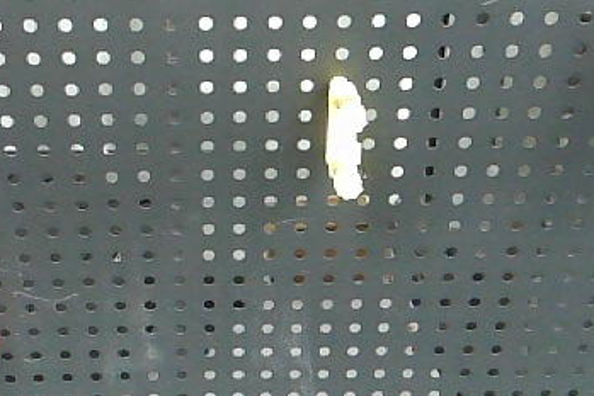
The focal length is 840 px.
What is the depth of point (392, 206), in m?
0.425
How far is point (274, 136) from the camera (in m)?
0.408
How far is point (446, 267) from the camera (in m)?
0.440
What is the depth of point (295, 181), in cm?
41.8
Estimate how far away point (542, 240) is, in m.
0.438
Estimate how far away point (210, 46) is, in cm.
38.6
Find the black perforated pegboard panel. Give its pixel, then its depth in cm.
(75, 145), 40.5 cm
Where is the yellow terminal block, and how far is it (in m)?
(344, 150), 0.367 m
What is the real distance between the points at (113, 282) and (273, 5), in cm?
16.8
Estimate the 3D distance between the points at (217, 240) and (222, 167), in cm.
4.2
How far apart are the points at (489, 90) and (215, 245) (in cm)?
15.6
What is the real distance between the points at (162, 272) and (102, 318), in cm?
4.4
